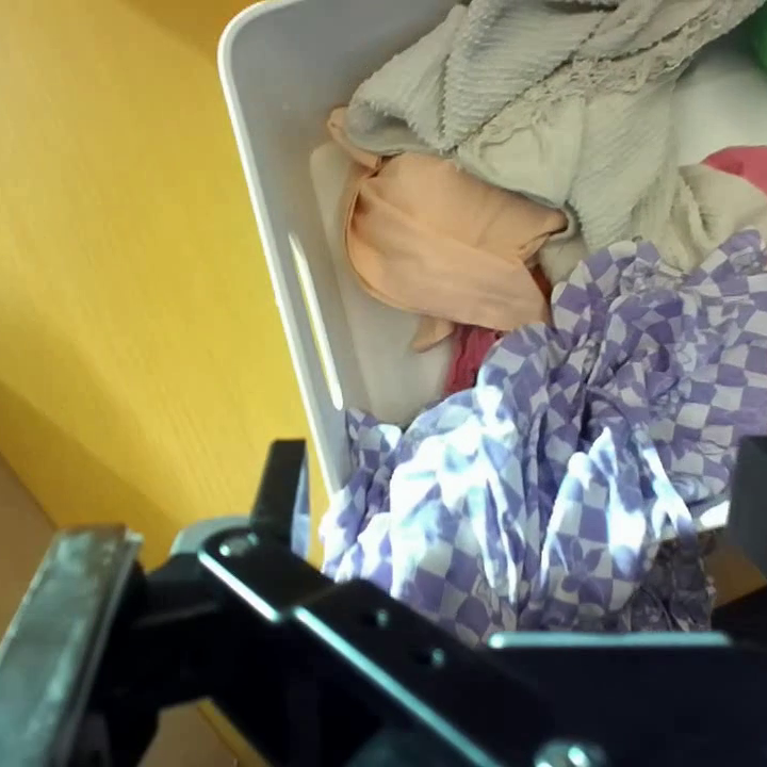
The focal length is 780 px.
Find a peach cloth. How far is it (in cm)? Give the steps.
Position in the image: (449, 232)
Edge pixels: (397, 307), (461, 170)
Size in the image = √((461 − 397)² + (307 − 170)²) = 151 px
True size ≈ 8.7 cm
Depth = focal length × true size / size in the image = 780 × 8.7 / 151 = 44.9 cm
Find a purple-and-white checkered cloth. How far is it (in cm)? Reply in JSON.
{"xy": [509, 502], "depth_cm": 32.4}
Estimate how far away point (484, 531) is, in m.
0.325
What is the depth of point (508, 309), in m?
0.449
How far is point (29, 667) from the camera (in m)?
0.088
